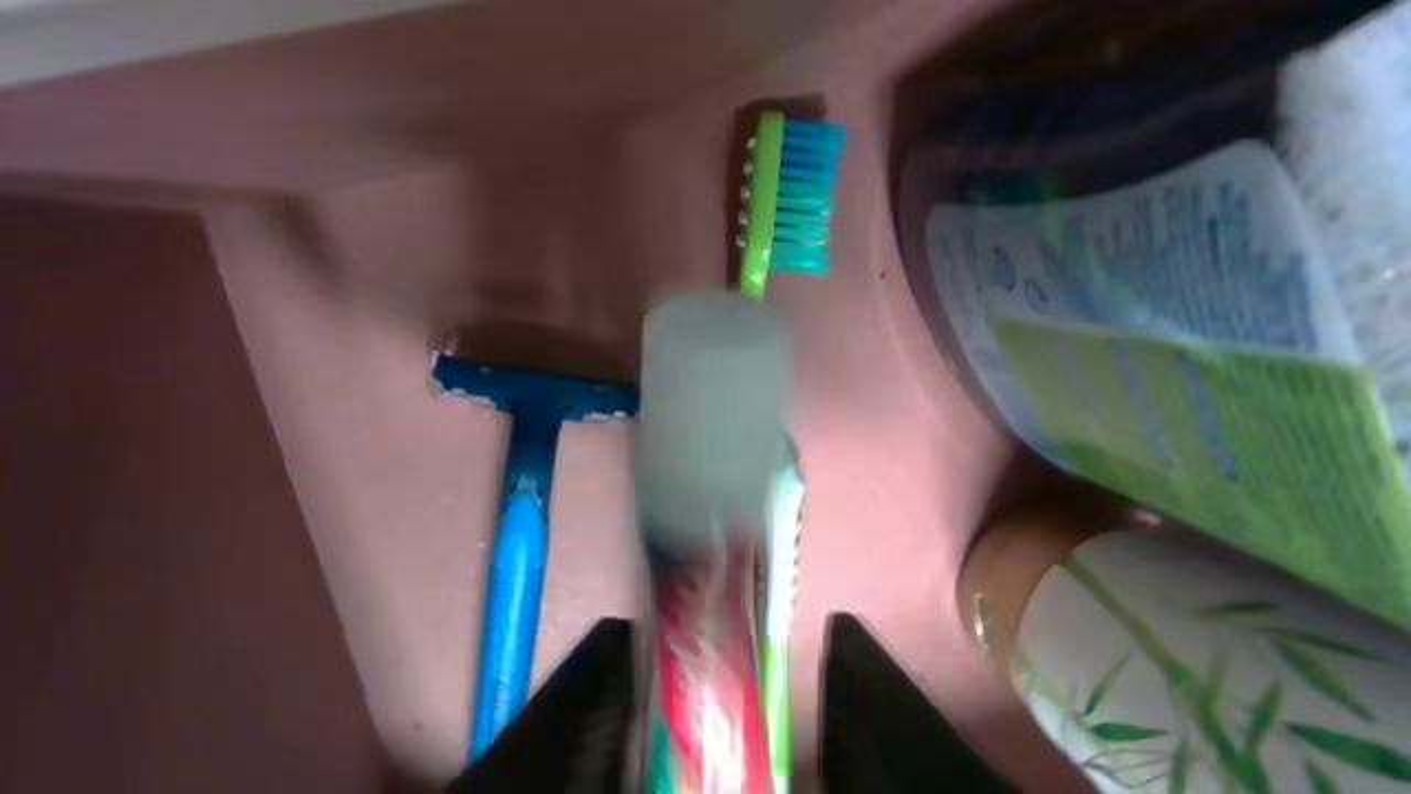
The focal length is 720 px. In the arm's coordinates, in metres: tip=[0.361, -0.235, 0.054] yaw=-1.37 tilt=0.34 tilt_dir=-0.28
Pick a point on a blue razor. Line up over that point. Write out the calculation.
Blue razor: pixel (523, 550)
Where the gripper would land: (702, 651)
Error right in the picture: about -0.028 m
Error up in the picture: about -0.006 m, ignoring height (the point only appears above the landing spot because of the viewpoint)
Picture right, in the arm's axes = (cos(yaw), sin(yaw)) = (cos(-1.37), sin(-1.37)) = (0.199, -0.980)
Picture up, in the arm's axes = (-sin(yaw), cos(yaw)) = (0.980, 0.199)
Move = error right * picture right + error up * picture up = -0.028 * (0.199, -0.980) + (-0.006) * (0.980, 0.199) = (-0.011, 0.026) m
Target = tip + move = (0.361, -0.235) + (-0.011, 0.026) = (0.350, -0.209) m
Length of the move = sqrt((-0.011)^2 + 0.026^2) = 0.028 m
Lined up to begin with (within 0.02 m)? 0.028 >= 0.02, so no
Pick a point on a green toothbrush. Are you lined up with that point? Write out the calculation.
Green toothbrush: pixel (785, 199)
Where the gripper would land: (702, 651)
Error right in the picture: about 0.024 m
Error up in the picture: about 0.064 m
Picture right, in the arm's axes = (cos(yaw), sin(yaw)) = (cos(-1.37), sin(-1.37)) = (0.199, -0.980)
Picture up, in the arm's axes = (-sin(yaw), cos(yaw)) = (0.980, 0.199)
Move = error right * picture right + error up * picture up = 0.024 * (0.199, -0.980) + 0.064 * (0.980, 0.199) = (0.067, -0.011) m
Target = tip + move = (0.361, -0.235) + (0.067, -0.011) = (0.428, -0.246) m
Length of the move = sqrt(0.067^2 + (-0.011)^2) = 0.068 m
Lined up (within 0.02 m)? 0.068 >= 0.02, so no
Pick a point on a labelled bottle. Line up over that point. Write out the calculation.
Labelled bottle: pixel (1167, 351)
Where the gripper would land: (702, 651)
Error right in the picture: about 0.056 m
Error up in the picture: about 0.041 m
Picture right, in the arm's axes = (cos(yaw), sin(yaw)) = (cos(-1.37), sin(-1.37)) = (0.199, -0.980)
Picture up, in the arm's axes = (-sin(yaw), cos(yaw)) = (0.980, 0.199)
Move = error right * picture right + error up * picture up = 0.056 * (0.199, -0.980) + 0.041 * (0.980, 0.199) = (0.051, -0.047) m
Target = tip + move = (0.361, -0.235) + (0.051, -0.047) = (0.412, -0.282) m
Length of the move = sqrt(0.051^2 + (-0.047)^2) = 0.069 m
Lined up to begin with (within 0.02 m)? 0.069 >= 0.02, so no
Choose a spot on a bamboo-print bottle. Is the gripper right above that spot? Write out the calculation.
Bamboo-print bottle: pixel (1193, 660)
Where the gripper would land: (702, 651)
Error right in the picture: about 0.077 m
Error up in the picture: about -0.008 m
Picture right, in the arm's axes = (cos(yaw), sin(yaw)) = (cos(-1.37), sin(-1.37)) = (0.199, -0.980)
Picture up, in the arm's axes = (-sin(yaw), cos(yaw)) = (0.980, 0.199)
Move = error right * picture right + error up * picture up = 0.077 * (0.199, -0.980) + (-0.008) * (0.980, 0.199) = (0.007, -0.077) m
Target = tip + move = (0.361, -0.235) + (0.007, -0.077) = (0.368, -0.312) m
Length of the move = sqrt(0.007^2 + (-0.077)^2) = 0.077 m
Lined up (within 0.02 m)? 0.077 >= 0.02, so no
